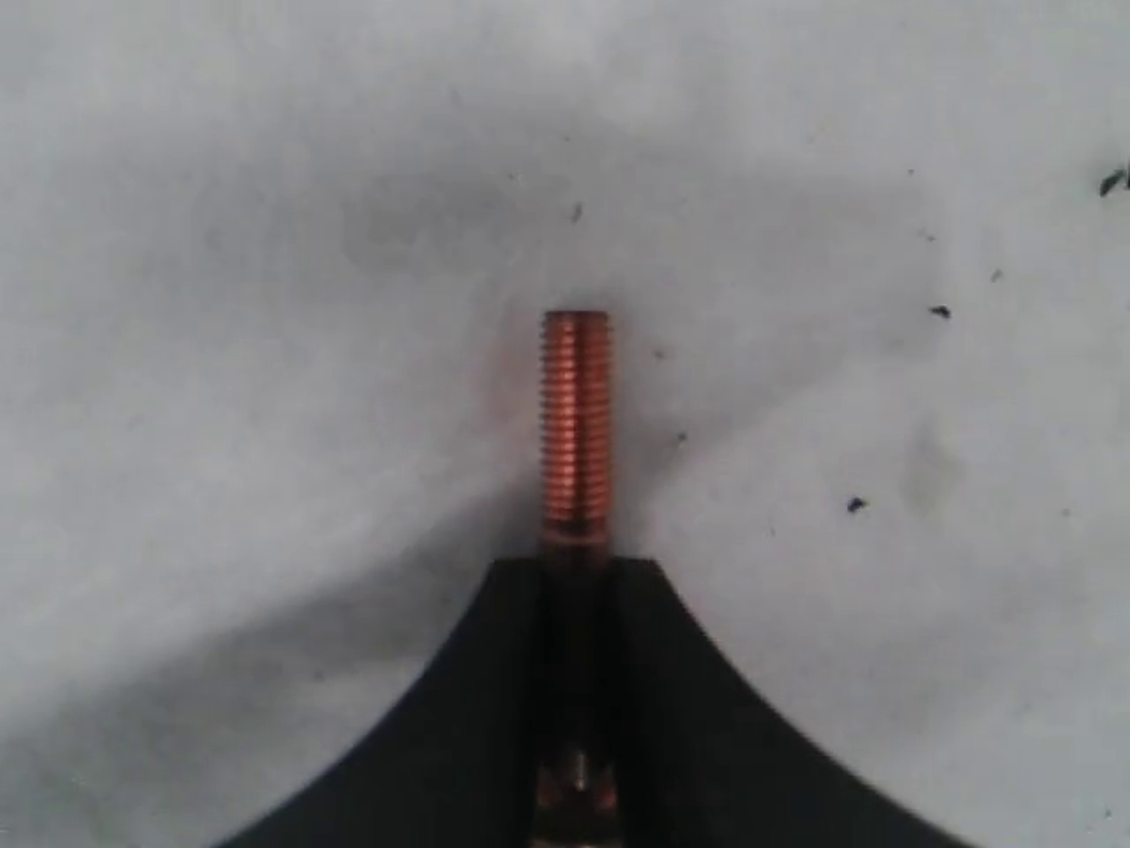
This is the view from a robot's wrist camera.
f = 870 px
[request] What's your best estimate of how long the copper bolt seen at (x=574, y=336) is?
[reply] Looks like 3.0 centimeters.
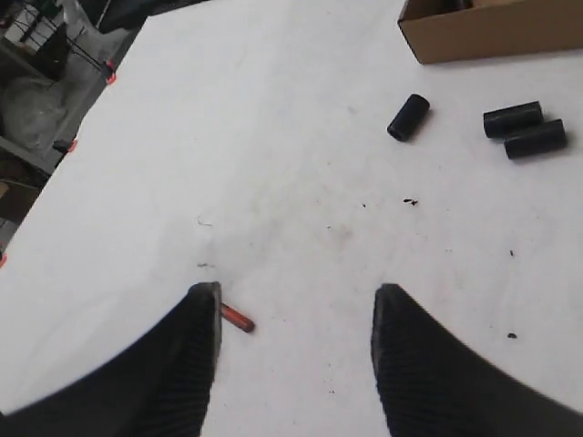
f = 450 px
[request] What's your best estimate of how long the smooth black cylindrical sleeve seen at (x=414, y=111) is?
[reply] Looks like 3.7 centimeters.
